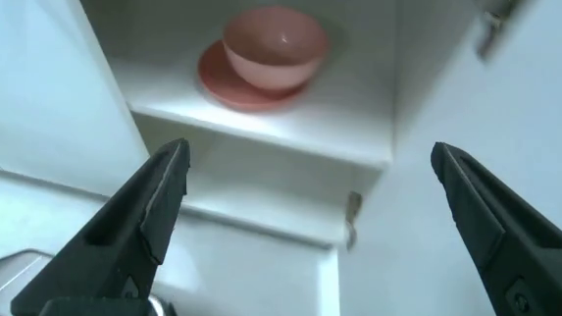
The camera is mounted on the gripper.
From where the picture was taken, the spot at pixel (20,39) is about 350 mm away.
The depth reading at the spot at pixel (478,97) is 224 mm.
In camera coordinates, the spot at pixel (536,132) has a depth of 164 mm.
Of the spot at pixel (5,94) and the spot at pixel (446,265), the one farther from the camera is the spot at pixel (5,94).
